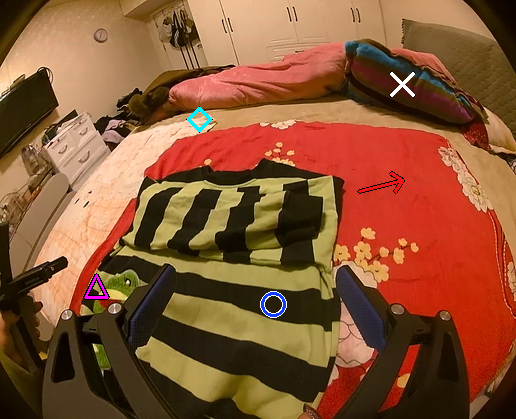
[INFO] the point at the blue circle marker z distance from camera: 0.211 m
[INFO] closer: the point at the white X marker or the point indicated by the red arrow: the point indicated by the red arrow
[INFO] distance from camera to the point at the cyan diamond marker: 0.750 m
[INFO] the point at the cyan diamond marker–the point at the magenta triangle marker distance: 0.724 m
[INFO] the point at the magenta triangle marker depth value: 0.259 m
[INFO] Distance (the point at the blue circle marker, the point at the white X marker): 0.721 m
